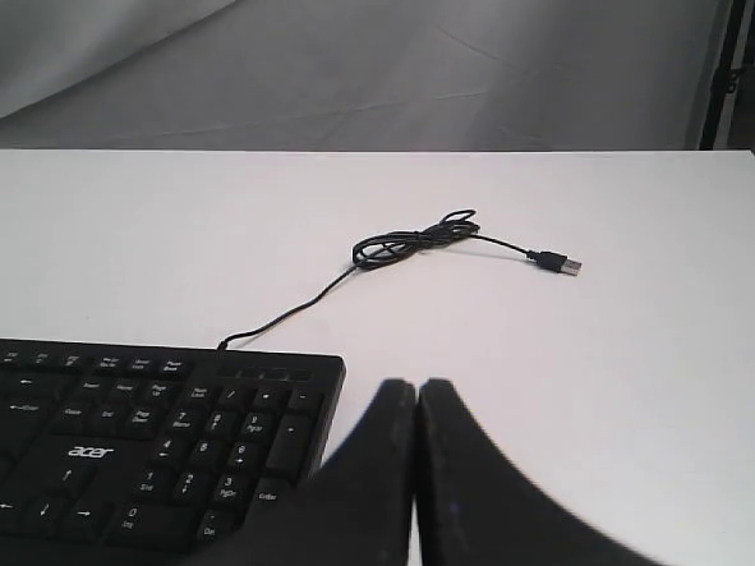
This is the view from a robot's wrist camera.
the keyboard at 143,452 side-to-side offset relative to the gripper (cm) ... 13 to the left
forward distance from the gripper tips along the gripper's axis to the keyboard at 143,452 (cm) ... 17
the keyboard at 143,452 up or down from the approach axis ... down
